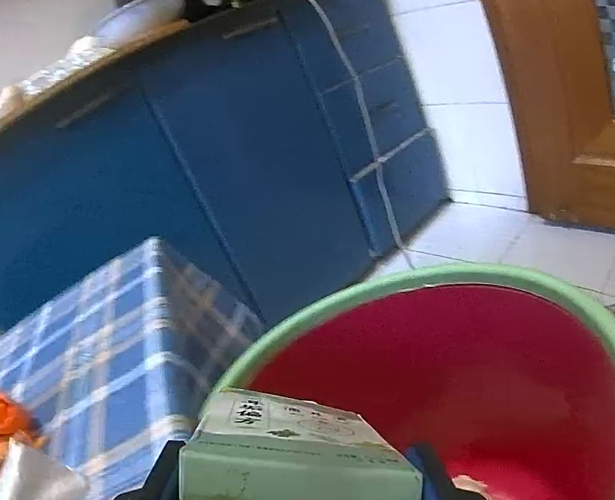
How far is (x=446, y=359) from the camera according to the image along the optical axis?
0.306 meters

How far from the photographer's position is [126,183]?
78.8 centimetres

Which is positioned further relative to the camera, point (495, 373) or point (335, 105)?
point (335, 105)

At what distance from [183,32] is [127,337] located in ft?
2.312

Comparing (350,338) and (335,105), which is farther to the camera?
(335,105)

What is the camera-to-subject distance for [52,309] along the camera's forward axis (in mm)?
466

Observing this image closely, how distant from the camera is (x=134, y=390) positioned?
0.863 feet

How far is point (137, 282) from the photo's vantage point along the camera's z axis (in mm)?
410

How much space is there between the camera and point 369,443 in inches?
4.39

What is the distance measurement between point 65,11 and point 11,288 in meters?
0.886

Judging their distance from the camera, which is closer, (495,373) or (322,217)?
(495,373)

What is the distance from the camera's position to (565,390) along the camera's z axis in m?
0.239

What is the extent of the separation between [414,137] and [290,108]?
45.3cm

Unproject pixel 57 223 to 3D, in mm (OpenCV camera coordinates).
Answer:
(-433, -62, 710)

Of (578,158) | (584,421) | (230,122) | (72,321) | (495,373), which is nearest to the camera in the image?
(584,421)

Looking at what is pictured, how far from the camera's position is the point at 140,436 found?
8.77 inches

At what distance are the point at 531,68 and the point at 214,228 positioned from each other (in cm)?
83.0

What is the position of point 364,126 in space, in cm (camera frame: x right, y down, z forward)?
(14.9, -32.8, 116.6)

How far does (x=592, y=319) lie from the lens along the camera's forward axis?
0.189 m

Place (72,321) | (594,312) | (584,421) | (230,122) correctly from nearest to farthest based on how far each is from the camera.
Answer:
(594,312)
(584,421)
(72,321)
(230,122)

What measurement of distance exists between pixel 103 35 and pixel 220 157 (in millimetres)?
364

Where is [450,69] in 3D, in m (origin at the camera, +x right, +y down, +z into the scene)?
(0.399, -0.526, 1.178)

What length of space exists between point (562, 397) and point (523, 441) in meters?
0.094
